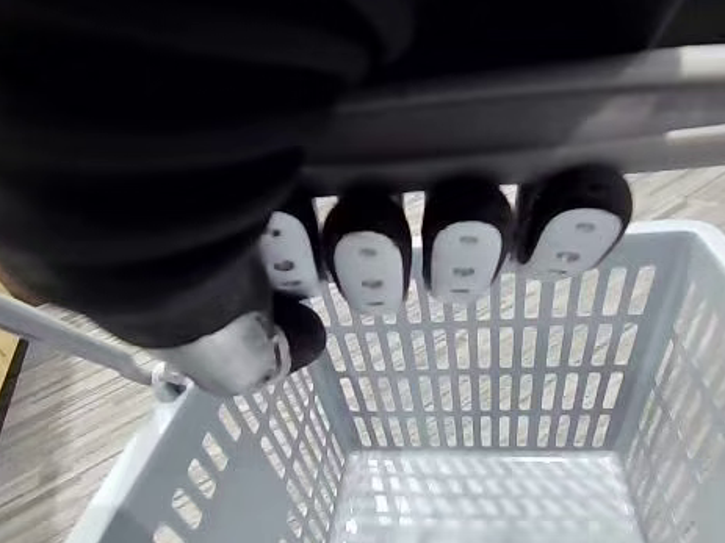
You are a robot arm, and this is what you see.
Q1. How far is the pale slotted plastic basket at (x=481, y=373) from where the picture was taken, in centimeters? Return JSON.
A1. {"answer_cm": 33.0}

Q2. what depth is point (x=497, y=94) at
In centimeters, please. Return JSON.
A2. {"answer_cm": 7.1}

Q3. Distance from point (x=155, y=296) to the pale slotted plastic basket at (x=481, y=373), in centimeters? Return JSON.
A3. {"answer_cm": 29.5}

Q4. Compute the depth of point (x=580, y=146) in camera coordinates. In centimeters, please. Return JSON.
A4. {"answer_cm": 7.4}

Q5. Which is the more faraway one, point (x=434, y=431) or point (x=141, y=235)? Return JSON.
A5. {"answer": "point (x=434, y=431)"}

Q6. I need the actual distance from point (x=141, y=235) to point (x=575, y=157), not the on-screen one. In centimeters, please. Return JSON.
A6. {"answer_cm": 6.4}

